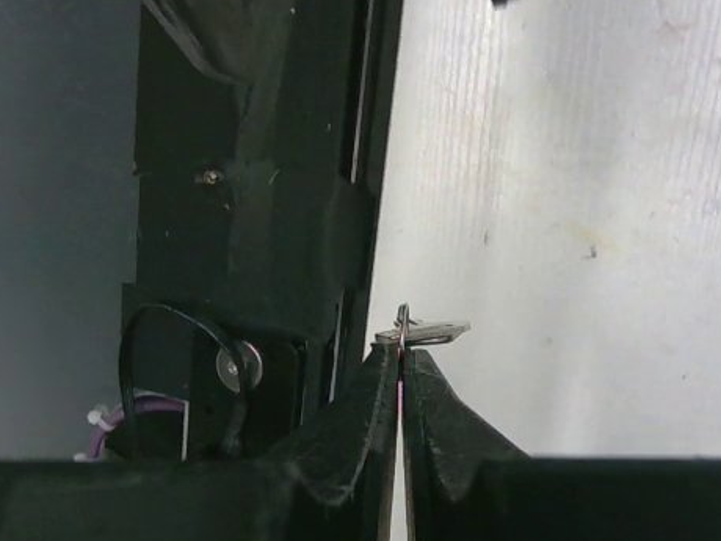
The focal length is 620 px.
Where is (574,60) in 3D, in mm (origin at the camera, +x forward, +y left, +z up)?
(271, -96, 94)

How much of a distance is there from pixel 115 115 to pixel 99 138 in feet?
0.061

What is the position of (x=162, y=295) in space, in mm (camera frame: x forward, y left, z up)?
(375, 116, -15)

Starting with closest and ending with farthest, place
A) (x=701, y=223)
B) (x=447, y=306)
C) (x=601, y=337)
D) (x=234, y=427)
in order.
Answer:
(x=701, y=223) → (x=601, y=337) → (x=447, y=306) → (x=234, y=427)

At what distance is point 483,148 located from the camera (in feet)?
0.957

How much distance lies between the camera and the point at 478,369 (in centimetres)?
30.3

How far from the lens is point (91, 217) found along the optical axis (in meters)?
0.392

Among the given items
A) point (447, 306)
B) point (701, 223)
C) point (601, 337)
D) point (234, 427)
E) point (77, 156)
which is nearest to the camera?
point (701, 223)

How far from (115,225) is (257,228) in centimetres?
10.0

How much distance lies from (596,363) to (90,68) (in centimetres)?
33.1

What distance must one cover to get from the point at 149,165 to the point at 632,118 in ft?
0.865

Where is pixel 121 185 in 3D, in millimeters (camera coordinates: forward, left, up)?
(380, 141, 50)

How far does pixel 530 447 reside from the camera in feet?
0.969

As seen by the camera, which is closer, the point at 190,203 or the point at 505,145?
the point at 505,145

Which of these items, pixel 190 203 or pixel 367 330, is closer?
pixel 367 330

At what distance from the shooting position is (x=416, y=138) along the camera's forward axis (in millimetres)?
305

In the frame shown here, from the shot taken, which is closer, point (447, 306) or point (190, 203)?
point (447, 306)

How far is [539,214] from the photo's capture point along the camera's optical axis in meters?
0.284

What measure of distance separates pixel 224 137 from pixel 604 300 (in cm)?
21.7

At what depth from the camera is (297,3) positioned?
0.323 metres

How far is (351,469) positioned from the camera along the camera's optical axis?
76mm

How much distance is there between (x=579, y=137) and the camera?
10.77 inches

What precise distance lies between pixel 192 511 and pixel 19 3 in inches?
17.81
